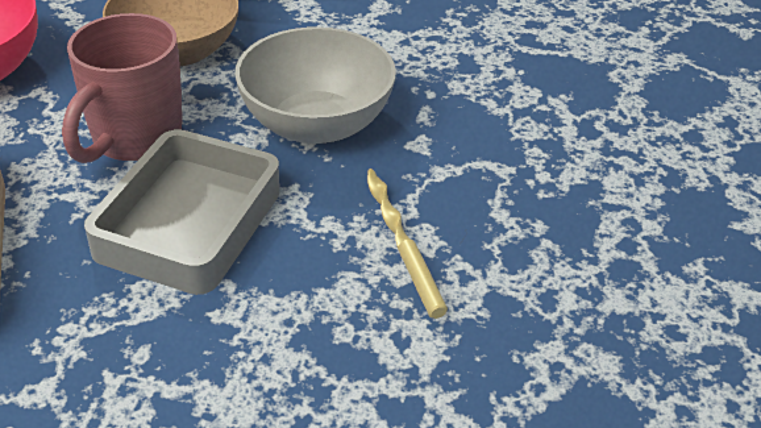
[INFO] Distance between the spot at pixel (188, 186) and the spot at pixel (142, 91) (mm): 70
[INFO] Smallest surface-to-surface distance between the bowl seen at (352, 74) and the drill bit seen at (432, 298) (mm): 30
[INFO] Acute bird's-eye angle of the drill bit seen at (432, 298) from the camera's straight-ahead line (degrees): 20
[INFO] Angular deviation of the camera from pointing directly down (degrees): 47
